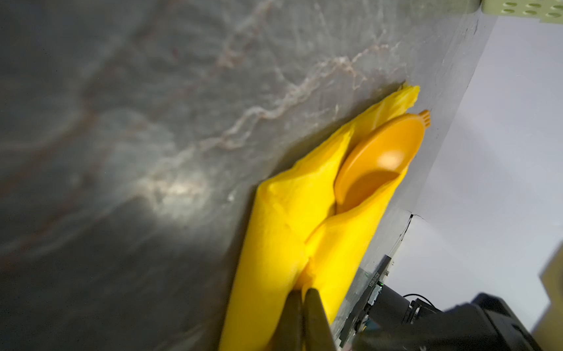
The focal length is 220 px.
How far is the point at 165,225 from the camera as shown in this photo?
43mm

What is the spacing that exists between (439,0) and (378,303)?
393 millimetres

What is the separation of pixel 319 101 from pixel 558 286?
139mm

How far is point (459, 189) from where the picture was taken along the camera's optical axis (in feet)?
1.67

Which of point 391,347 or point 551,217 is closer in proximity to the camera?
point 391,347

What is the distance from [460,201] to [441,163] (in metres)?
0.10

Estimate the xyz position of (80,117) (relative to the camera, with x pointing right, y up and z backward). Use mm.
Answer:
(-24, 7, -29)

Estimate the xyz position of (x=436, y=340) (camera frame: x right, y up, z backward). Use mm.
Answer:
(89, -88, -119)

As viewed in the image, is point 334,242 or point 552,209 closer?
point 334,242

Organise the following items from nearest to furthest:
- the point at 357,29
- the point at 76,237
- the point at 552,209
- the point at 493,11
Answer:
the point at 76,237, the point at 357,29, the point at 493,11, the point at 552,209

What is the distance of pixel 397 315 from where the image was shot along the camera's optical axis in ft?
1.14

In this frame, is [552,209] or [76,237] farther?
[552,209]

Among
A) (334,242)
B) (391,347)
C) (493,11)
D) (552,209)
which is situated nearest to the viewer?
(334,242)

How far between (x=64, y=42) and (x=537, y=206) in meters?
0.70

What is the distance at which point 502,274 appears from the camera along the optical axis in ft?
1.63

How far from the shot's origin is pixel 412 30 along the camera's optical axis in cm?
9.6

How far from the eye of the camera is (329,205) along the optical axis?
8.4 centimetres

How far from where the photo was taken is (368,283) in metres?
0.35

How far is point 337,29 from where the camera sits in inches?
2.27

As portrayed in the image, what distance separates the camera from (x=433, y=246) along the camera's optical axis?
0.58 meters

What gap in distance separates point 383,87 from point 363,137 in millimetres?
29

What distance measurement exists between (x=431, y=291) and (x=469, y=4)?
2.245 ft

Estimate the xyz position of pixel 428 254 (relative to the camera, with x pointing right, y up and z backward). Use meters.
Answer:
(0.412, -0.207, -0.590)
